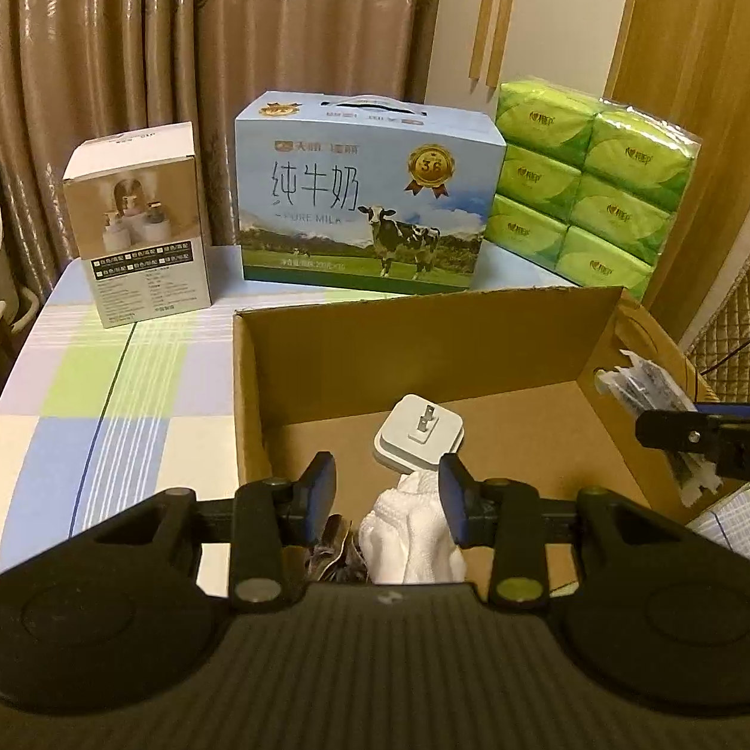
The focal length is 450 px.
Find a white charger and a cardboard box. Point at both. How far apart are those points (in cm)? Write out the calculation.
White charger: at (419, 431), depth ≈ 35.1 cm
Cardboard box: at (127, 185), depth ≈ 33.6 cm
Gap across the image ≈ 34.0 cm
Depth gap = 35.1 - 33.6 = 1.5 cm
Straight-line distance = √(gap across the image² + depth gap²) = √(34.0² + 1.5²) = 34.0 cm
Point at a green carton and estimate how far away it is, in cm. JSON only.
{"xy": [532, 180], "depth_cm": 54.4}
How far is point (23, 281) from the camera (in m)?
1.176
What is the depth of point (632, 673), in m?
0.039
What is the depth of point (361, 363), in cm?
34.5
